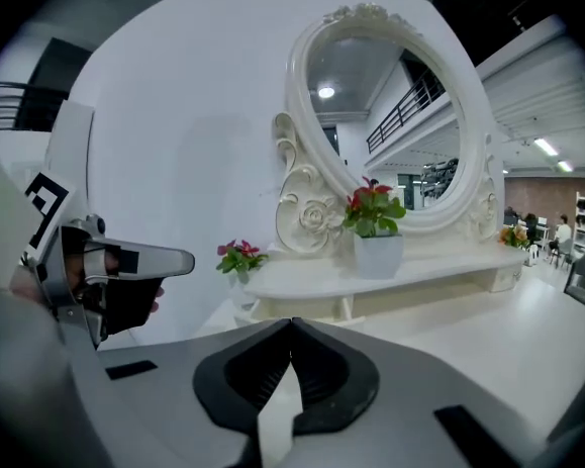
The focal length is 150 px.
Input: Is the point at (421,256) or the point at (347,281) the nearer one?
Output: point at (347,281)
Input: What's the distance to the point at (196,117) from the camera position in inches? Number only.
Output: 13.0
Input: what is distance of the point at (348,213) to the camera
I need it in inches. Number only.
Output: 9.9
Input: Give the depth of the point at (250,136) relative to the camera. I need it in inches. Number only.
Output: 13.3
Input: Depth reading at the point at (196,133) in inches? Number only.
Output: 13.4
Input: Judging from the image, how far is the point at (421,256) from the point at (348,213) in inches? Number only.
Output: 7.9
